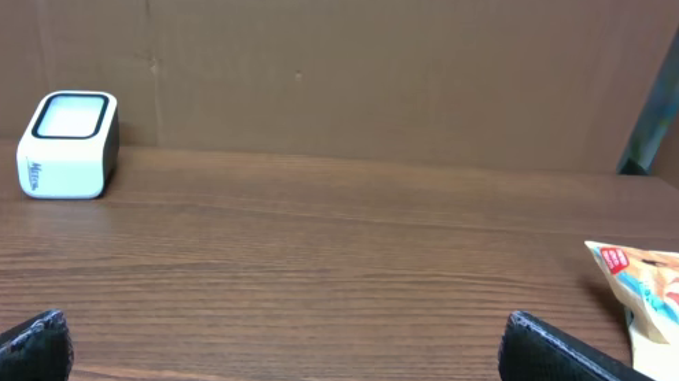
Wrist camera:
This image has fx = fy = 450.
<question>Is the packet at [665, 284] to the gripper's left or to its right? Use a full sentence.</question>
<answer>Compared with the jaws, the packet at [665, 284] is off to the right.</answer>
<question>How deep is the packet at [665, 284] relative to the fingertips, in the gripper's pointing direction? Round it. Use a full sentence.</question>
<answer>The along-axis distance from the fingertips to the packet at [665, 284] works out to 21 centimeters.</answer>
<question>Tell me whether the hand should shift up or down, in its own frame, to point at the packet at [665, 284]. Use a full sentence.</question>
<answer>In gripper coordinates, pointing straight at the packet at [665, 284] requires the gripper to move down.</answer>
